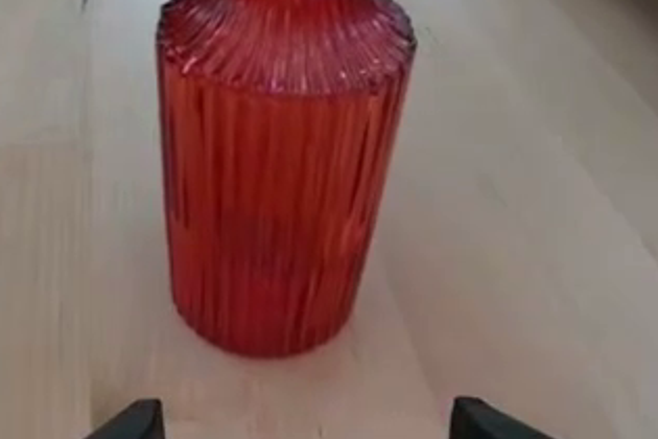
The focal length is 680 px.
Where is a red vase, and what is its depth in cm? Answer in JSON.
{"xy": [285, 38], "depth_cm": 14.3}
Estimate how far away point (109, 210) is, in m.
0.237
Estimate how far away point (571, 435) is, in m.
0.183
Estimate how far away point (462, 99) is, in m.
0.287
